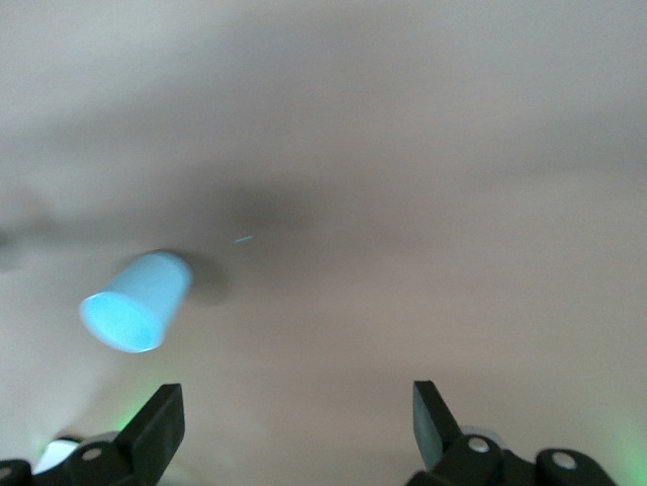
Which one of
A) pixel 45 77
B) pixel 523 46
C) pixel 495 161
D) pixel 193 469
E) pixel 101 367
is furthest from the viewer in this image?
pixel 193 469

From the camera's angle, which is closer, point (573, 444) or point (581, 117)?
point (581, 117)

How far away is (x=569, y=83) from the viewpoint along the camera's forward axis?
0.262 m

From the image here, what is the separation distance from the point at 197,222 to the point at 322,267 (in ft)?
0.445

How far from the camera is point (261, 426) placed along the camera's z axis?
59.6 centimetres

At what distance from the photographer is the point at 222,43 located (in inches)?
11.60

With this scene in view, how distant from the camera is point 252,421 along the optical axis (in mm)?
594

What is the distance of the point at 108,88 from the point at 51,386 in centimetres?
58.0

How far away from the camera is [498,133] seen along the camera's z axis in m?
0.289

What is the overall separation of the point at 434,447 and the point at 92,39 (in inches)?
14.72

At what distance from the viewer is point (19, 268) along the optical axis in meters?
0.504

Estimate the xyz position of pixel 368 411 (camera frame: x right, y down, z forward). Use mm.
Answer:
(57, 222, 519)

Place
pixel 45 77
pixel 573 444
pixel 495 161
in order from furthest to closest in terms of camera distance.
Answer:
pixel 573 444 > pixel 45 77 > pixel 495 161

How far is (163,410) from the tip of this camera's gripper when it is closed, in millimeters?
55

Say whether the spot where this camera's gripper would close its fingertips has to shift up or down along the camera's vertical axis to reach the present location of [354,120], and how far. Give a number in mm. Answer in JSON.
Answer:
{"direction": "up", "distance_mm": 157}

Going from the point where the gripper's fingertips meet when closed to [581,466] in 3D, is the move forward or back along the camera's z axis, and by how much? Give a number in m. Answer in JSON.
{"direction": "back", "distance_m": 0.071}

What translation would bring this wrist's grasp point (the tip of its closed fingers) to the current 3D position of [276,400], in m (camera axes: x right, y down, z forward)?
(-0.059, 0.160, 0.386)

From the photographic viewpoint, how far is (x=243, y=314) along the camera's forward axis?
1.515 feet

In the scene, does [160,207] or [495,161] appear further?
[160,207]

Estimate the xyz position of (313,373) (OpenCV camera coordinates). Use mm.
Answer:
(-15, 163, 497)

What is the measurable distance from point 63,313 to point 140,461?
527 mm

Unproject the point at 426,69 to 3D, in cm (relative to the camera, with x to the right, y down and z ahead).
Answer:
(7.1, -12.4, 27.6)

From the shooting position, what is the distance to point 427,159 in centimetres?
31.2

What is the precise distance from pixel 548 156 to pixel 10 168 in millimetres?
515

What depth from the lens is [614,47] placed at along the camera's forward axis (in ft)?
0.806

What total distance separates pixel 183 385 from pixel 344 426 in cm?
24.3

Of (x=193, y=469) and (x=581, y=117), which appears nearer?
(x=581, y=117)
